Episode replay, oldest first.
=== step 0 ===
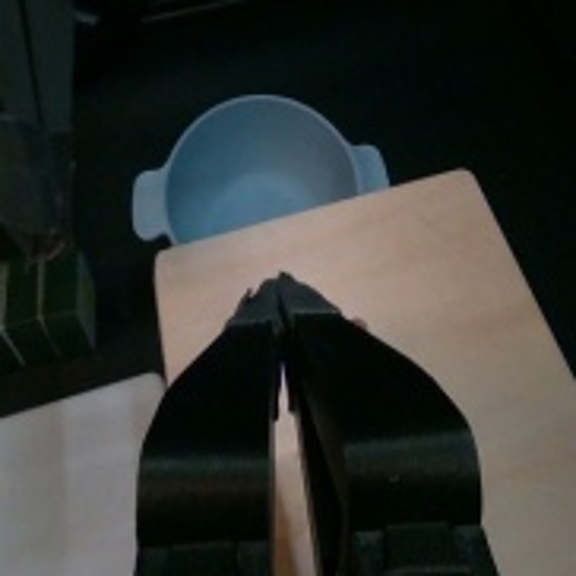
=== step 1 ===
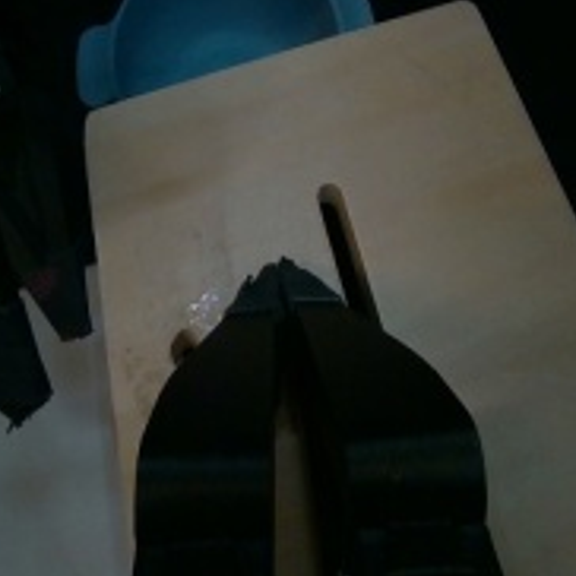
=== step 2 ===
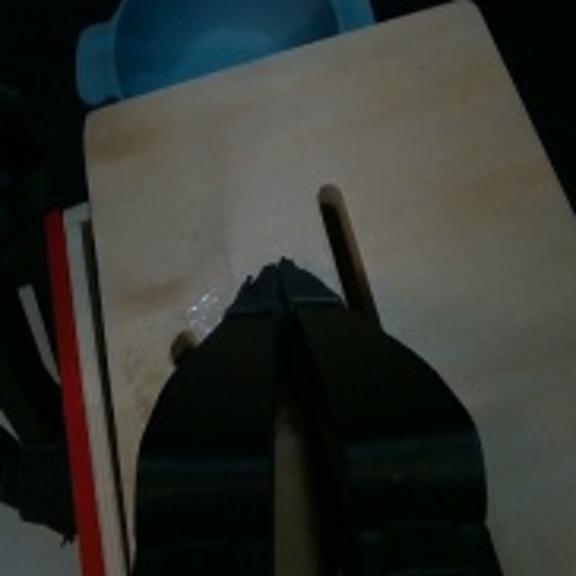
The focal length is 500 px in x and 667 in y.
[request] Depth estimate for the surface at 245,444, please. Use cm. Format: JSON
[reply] {"result_cm": 7.5}
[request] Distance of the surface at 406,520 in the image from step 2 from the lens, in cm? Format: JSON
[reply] {"result_cm": 7.5}
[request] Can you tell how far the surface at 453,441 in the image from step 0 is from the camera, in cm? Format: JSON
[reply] {"result_cm": 7.6}
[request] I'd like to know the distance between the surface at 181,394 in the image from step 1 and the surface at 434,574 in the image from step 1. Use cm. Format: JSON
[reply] {"result_cm": 4.4}
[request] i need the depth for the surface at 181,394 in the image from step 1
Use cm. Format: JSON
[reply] {"result_cm": 8.5}
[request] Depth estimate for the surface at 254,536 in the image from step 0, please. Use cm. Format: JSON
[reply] {"result_cm": 7.3}
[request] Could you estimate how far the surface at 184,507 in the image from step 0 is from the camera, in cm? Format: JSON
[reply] {"result_cm": 7.2}
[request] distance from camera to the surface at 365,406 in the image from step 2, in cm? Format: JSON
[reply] {"result_cm": 8.2}
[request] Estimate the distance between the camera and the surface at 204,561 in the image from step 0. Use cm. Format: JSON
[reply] {"result_cm": 7.2}
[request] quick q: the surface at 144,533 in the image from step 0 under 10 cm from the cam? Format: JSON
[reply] {"result": true}
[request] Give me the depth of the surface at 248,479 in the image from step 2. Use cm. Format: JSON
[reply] {"result_cm": 7.3}
